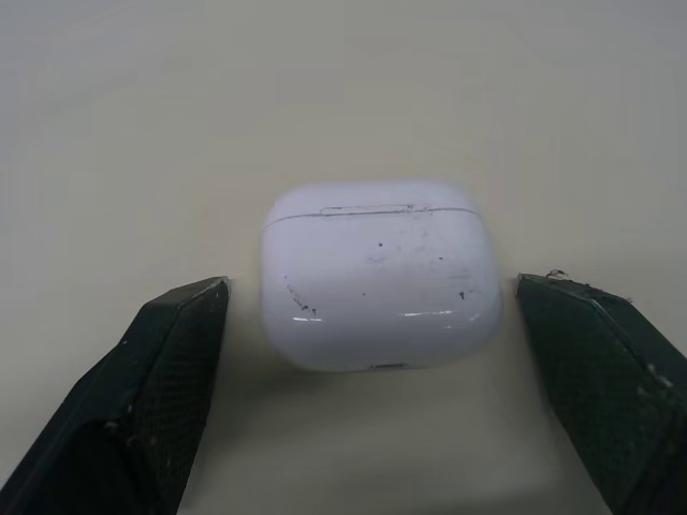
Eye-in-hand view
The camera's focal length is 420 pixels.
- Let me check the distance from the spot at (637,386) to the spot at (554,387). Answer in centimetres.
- 2.0 cm.
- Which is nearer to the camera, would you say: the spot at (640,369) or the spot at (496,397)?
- The spot at (640,369).
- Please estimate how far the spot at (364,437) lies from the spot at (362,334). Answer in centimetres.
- 2.3 cm.
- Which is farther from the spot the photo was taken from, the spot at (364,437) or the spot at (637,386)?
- The spot at (364,437).
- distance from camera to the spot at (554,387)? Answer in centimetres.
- 8.0 cm.
